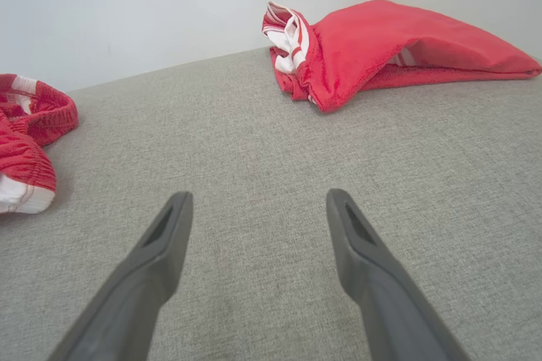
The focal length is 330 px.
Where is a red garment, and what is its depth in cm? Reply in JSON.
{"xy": [382, 44], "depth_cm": 24.2}
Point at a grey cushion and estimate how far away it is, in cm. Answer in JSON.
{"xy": [527, 187], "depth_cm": 17.7}
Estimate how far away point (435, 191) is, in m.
0.18
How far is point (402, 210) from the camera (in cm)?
17.6
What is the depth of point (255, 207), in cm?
18.9
